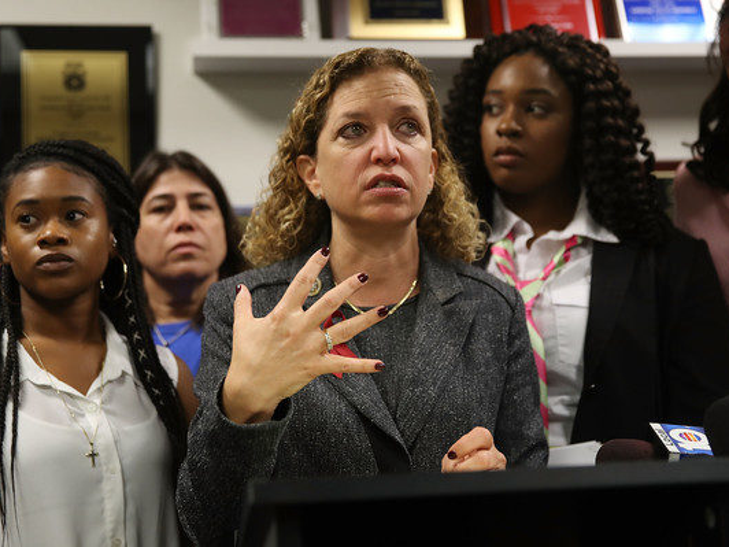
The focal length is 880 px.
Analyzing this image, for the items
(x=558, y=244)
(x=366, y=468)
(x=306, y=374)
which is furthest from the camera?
(x=558, y=244)

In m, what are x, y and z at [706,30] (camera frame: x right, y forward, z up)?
(1.28, 3.29, 0.91)

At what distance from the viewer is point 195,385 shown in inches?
61.3

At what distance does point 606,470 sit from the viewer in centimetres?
78

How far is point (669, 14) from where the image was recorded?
3278 millimetres

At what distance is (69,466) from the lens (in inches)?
62.9

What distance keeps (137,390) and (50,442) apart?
229 mm

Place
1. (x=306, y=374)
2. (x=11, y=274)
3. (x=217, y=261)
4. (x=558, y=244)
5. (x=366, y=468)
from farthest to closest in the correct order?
(x=217, y=261), (x=558, y=244), (x=11, y=274), (x=366, y=468), (x=306, y=374)

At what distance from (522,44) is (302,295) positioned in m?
1.31

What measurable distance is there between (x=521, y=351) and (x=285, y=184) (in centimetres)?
59

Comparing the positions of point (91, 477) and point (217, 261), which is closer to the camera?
point (91, 477)

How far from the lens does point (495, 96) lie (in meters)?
2.25

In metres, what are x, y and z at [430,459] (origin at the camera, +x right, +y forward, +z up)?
(0.11, 1.50, -0.32)

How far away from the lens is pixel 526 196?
229cm

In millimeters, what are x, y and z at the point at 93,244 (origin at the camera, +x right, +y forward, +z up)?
(-538, 1743, 57)

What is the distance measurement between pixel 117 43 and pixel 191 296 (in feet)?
3.35

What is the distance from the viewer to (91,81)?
306 cm

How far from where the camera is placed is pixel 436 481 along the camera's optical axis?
751mm

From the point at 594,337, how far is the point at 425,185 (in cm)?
63

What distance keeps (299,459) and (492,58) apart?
1.32 meters

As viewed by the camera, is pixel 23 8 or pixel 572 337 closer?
pixel 572 337

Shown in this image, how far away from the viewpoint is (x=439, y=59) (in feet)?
10.1

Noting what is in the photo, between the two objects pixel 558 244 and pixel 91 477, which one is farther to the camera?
pixel 558 244
